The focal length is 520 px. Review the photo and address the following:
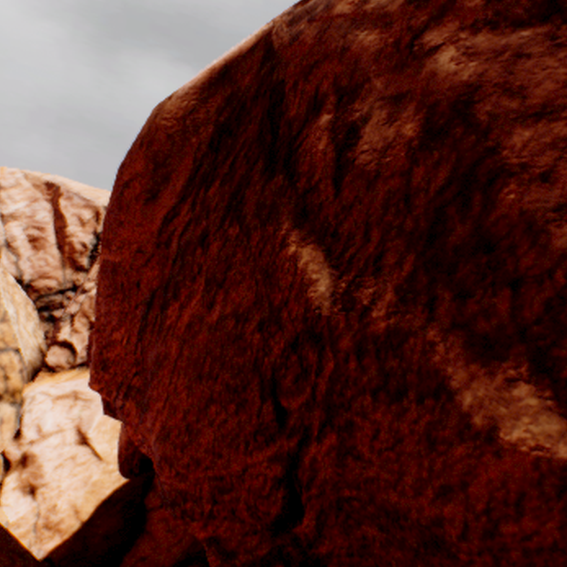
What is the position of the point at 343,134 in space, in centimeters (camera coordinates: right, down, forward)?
(62, -152, 519)

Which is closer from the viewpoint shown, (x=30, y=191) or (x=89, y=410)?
(x=89, y=410)

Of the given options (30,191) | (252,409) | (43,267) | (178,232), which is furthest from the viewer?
(30,191)

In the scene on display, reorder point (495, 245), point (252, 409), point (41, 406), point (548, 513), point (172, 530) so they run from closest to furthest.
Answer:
1. point (548, 513)
2. point (495, 245)
3. point (252, 409)
4. point (172, 530)
5. point (41, 406)

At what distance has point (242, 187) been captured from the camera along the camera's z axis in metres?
6.07

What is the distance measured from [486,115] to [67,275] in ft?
132

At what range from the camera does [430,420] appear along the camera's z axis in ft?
13.5

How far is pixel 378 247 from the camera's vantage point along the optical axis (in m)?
4.81

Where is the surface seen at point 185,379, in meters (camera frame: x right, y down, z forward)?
(-1.18, 1.14, 6.48)

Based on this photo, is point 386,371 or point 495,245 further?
point 386,371

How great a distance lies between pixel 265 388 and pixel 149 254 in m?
2.86

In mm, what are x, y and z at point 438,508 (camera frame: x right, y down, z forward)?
(1200, 1720, 4143)

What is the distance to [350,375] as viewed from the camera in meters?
4.68

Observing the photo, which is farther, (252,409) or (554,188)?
(252,409)

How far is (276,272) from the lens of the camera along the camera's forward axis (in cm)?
538

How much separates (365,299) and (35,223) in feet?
144

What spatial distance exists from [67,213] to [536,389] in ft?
140

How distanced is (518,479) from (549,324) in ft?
3.61

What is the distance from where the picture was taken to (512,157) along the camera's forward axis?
414cm

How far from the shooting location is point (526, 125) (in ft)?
13.6

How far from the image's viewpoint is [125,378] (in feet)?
27.9

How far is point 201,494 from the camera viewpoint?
6.38 m

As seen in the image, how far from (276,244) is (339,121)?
1.42 metres
